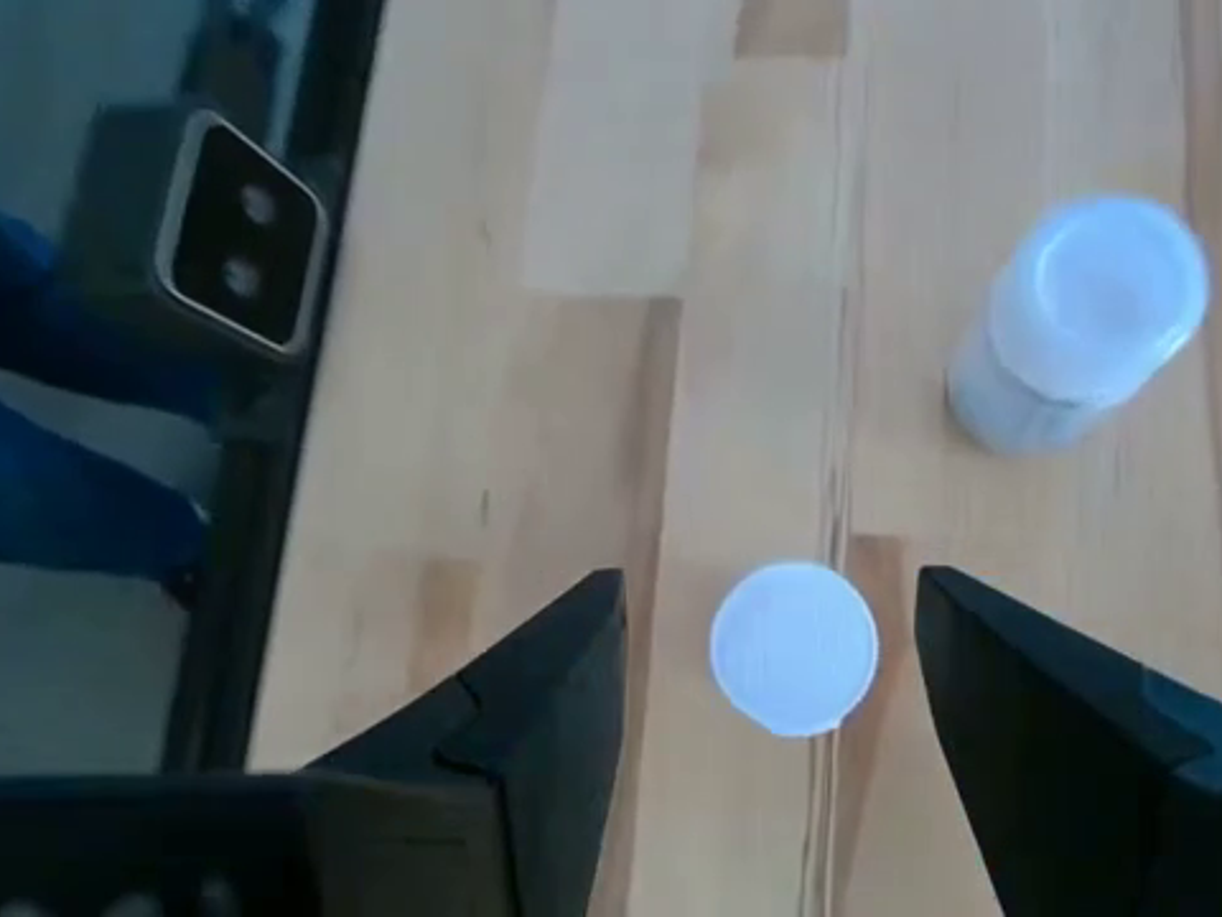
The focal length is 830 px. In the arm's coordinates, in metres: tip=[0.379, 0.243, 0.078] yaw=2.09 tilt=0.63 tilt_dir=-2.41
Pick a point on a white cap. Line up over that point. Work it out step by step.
White cap: pixel (795, 627)
Going straight down, the gripper lands at: (795, 613)
Offset right in the image ≈ 0.000 m
Offset up in the image ≈ -0.002 m
Image right, in the arm's axes = (cos(yaw), sin(yaw)) = (cos(2.09), sin(2.09)) = (-0.496, 0.868)
Image up, in the arm's axes = (-sin(yaw), cos(yaw)) = (-0.868, -0.496)
Move = offset right * image right + offset up * image up = 0.000 * (-0.496, 0.868) + (-0.002) * (-0.868, -0.496) = (0.002, 0.001) m
Target = tip + move = (0.379, 0.243) + (0.002, 0.001) = (0.381, 0.244) m
Distance to move = sqrt(0.002^2 + 0.001^2) = 0.002 m
Already lined up (within 0.02 m)? 0.002 < 0.02, so yes
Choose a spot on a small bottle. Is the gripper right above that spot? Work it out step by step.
Small bottle: pixel (1101, 291)
Going straight down, the gripper lands at: (795, 613)
Offset right in the image ≈ 0.052 m
Offset up in the image ≈ 0.052 m
Image right, in the arm's axes = (cos(yaw), sin(yaw)) = (cos(2.09), sin(2.09)) = (-0.496, 0.868)
Image up, in the arm's axes = (-sin(yaw), cos(yaw)) = (-0.868, -0.496)
Move = offset right * image right + offset up * image up = 0.052 * (-0.496, 0.868) + 0.052 * (-0.868, -0.496) = (-0.071, 0.019) m
Target = tip + move = (0.379, 0.243) + (-0.071, 0.019) = (0.308, 0.262) m
Distance to move = sqrt((-0.071)^2 + 0.019^2) = 0.073 m
Lined up (within 0.02 m)? 0.073 >= 0.02, so no
